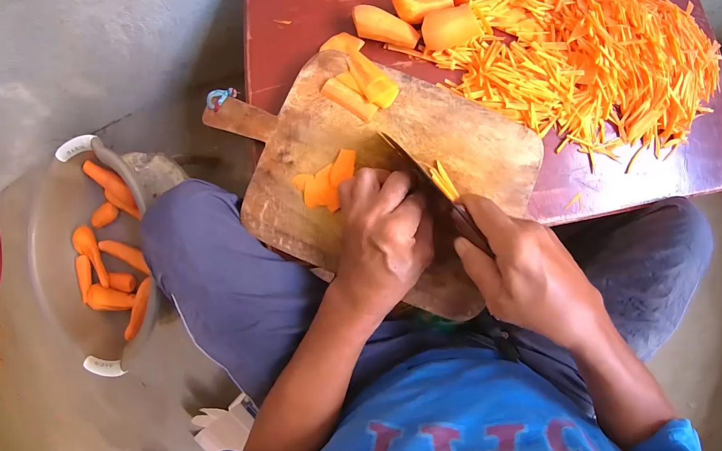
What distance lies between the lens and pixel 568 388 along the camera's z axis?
0.340 m

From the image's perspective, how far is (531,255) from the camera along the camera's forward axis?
235mm

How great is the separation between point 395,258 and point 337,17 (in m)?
0.314

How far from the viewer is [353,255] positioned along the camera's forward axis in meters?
0.323

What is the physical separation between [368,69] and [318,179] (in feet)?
0.440

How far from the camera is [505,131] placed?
36.1cm

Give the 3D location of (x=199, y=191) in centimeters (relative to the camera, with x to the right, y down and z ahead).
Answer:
(-17.8, -3.7, 35.7)

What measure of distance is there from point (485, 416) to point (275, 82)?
1.418ft

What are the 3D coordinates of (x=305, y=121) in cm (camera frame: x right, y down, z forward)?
(-6.4, -11.5, 37.8)

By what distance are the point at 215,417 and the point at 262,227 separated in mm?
872

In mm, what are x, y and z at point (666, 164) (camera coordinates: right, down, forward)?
(454, -96, 375)

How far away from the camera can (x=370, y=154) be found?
37.5 centimetres

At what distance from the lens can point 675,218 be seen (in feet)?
1.081

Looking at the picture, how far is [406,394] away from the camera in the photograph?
0.312 metres

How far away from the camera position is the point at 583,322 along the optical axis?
23.1 cm

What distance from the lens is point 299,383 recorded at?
0.322 meters

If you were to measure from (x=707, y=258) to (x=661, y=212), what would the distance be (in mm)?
102

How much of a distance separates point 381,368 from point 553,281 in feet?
0.760
